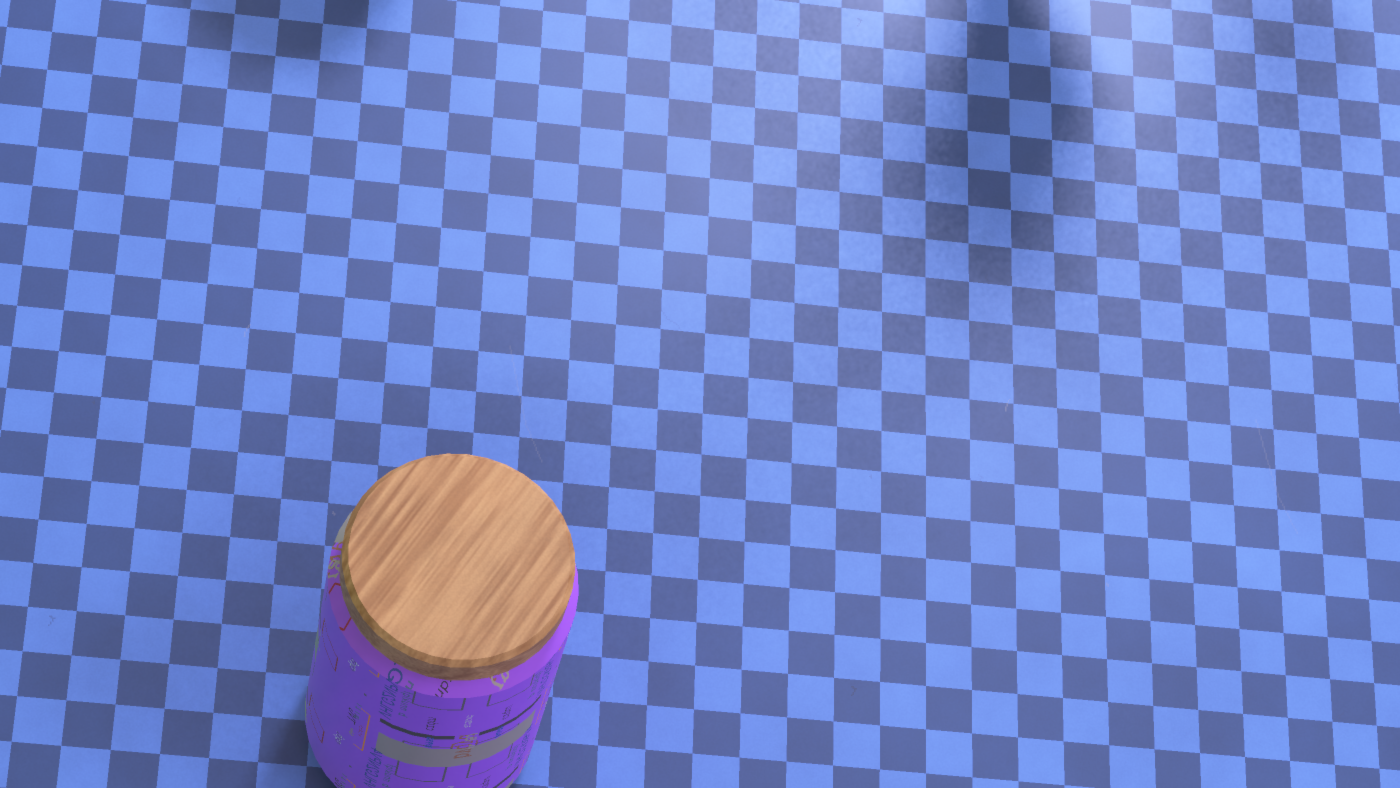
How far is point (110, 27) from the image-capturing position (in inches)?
57.19

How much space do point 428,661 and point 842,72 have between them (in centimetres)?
39.8

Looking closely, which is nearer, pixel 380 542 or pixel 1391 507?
pixel 380 542

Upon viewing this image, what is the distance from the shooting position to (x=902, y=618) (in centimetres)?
139.1

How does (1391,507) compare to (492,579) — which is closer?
(492,579)

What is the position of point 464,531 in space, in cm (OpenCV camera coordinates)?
(-7.8, 4.5, 121.9)

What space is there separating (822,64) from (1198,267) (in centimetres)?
17.3

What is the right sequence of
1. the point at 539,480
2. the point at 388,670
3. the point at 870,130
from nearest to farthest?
1. the point at 388,670
2. the point at 539,480
3. the point at 870,130

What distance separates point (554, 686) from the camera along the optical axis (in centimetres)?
135.6

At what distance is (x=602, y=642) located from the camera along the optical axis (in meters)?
1.367

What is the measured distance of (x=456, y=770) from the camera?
50.17 inches

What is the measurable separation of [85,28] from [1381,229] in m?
0.528

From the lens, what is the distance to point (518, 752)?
1.296 m

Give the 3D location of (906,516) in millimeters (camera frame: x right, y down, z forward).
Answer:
(79, 47, 1411)

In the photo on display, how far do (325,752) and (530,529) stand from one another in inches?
5.49

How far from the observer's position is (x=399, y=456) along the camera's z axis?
1.388 meters

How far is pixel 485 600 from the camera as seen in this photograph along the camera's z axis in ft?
3.967
